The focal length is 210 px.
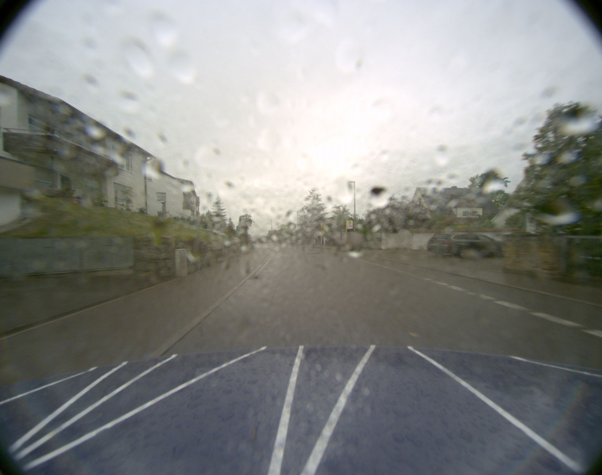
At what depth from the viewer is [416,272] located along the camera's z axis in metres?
8.99

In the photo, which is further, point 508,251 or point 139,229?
point 139,229

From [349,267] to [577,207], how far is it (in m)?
8.00

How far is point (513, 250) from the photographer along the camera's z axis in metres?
7.38

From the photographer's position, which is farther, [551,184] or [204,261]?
[204,261]

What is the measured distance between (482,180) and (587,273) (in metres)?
51.9

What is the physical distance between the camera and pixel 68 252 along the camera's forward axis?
6291 millimetres

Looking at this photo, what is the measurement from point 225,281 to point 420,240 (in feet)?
53.5

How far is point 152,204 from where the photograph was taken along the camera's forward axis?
3000 centimetres

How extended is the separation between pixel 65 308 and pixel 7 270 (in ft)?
10.0

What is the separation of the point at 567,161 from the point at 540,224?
2.00 m

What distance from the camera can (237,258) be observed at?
16797 mm

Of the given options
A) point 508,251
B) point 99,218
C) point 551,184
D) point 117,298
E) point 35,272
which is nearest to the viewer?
point 117,298

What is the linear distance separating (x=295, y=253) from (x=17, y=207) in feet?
60.3

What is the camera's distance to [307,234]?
174 ft

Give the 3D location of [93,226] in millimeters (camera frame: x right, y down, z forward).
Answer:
(-8034, -525, 8125)

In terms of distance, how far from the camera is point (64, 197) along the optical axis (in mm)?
11337

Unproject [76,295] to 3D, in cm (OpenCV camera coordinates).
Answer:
(-574, 141, 537)

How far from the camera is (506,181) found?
40239 mm

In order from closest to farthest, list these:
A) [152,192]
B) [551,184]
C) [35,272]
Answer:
[35,272], [551,184], [152,192]

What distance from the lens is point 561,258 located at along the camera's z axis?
6.20 meters

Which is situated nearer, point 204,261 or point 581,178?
point 581,178

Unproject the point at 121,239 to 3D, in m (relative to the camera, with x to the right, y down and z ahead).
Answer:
(-6.55, -0.01, 7.68)
